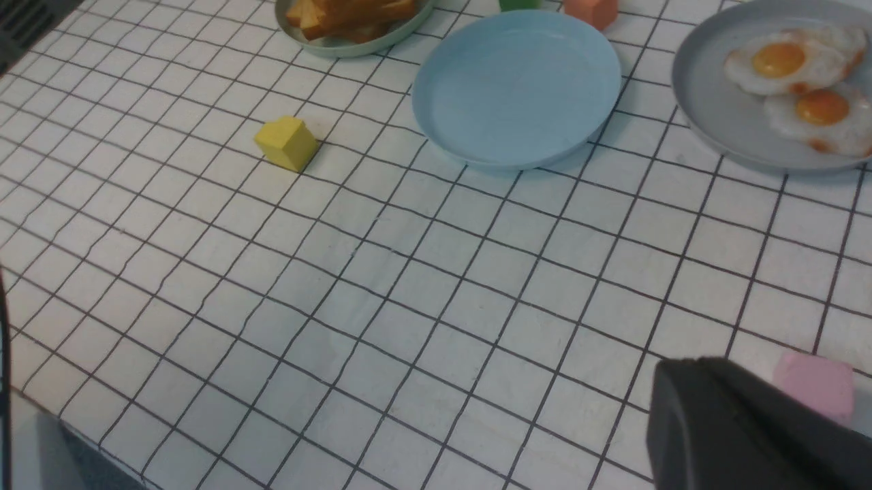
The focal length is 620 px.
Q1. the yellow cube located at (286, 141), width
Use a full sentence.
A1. The span of the yellow cube located at (286, 141) from edge to edge is 5.1 centimeters.

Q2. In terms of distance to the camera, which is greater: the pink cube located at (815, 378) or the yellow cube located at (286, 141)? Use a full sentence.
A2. Seen from the camera, of the pink cube located at (815, 378) and the yellow cube located at (286, 141) the further one is the yellow cube.

